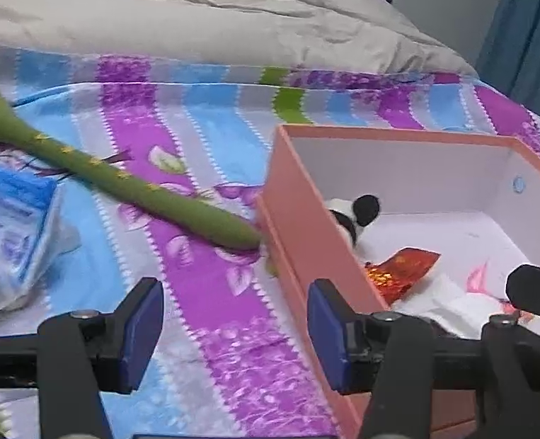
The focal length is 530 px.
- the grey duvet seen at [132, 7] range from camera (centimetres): 76.9
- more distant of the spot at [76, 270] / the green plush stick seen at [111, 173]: green plush stick seen at [111, 173]
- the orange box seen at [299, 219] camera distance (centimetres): 47.0
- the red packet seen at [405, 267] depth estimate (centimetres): 53.9
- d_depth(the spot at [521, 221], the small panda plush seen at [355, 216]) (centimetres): 8.4
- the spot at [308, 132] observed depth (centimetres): 53.9
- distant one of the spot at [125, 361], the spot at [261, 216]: spot at [261, 216]
